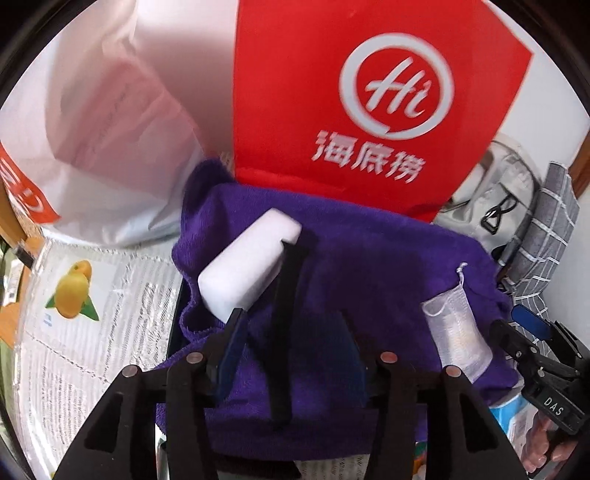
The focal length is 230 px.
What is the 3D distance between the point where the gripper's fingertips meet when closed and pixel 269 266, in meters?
0.034

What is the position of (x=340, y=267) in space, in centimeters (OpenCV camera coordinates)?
(4.6, 1.0, 20.8)

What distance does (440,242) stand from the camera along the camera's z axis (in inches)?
8.98

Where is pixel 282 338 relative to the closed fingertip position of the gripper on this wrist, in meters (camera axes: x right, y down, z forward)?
(-0.006, 0.026, 0.031)

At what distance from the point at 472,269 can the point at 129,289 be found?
37.9 cm

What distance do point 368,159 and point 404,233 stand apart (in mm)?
97

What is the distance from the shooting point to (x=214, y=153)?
0.185 m

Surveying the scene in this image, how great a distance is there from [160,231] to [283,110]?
0.144m

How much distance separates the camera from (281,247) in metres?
0.150

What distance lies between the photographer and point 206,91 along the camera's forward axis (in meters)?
0.202

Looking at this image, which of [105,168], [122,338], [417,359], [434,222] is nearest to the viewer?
[105,168]

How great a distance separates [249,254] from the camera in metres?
0.139

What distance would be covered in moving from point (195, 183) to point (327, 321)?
164 millimetres

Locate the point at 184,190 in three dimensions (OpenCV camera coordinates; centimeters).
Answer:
(-9.4, -5.8, 17.9)

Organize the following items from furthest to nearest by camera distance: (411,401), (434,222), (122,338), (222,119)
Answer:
1. (434,222)
2. (222,119)
3. (122,338)
4. (411,401)

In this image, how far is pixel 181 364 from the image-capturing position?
70mm

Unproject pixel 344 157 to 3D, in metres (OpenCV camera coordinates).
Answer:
(0.043, -0.080, 0.167)

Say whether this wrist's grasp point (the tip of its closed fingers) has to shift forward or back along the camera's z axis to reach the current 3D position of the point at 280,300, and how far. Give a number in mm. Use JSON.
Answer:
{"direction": "forward", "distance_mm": 25}

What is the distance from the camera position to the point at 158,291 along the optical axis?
17.1 cm

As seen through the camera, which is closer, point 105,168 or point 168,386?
point 168,386

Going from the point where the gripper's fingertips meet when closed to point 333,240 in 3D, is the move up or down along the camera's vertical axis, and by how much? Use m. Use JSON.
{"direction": "up", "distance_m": 0.051}

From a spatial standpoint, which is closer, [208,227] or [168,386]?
[168,386]

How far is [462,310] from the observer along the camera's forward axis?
199 millimetres

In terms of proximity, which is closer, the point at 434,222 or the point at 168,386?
the point at 168,386

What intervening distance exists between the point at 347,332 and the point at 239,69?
16.9 centimetres

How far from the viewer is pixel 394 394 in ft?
0.188

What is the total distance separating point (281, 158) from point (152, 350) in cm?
19.0
